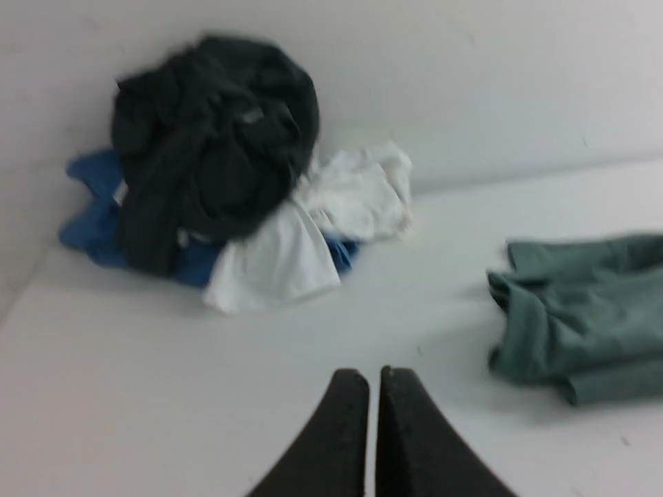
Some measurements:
In this image, the depth of the surface at (65, 343) is roughly 62.1 cm.
Measured in 3D, the distance from the surface at (214, 182) to the surface at (400, 446) is 59.1 cm.
In this photo, of the surface at (214, 182) and the surface at (12, 247), the one closer to the camera is the surface at (214, 182).
In the real scene, the surface at (12, 247) and the surface at (231, 401) are separated by 48.8 cm, point to point.
Of the surface at (400, 446) and the surface at (400, 353), the camera is farther from the surface at (400, 353).
Along the camera's viewing axis, the surface at (109, 123) is 77.5 cm out.
